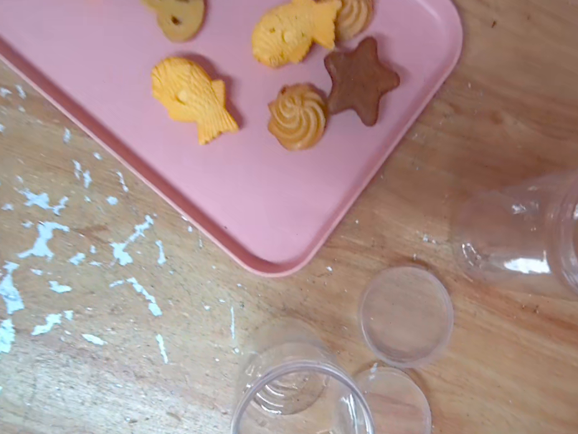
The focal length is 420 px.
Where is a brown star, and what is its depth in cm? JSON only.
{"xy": [362, 79], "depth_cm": 27.8}
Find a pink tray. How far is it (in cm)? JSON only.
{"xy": [266, 199], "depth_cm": 29.2}
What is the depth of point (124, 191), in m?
0.290
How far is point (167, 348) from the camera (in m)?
0.291
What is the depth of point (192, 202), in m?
0.289
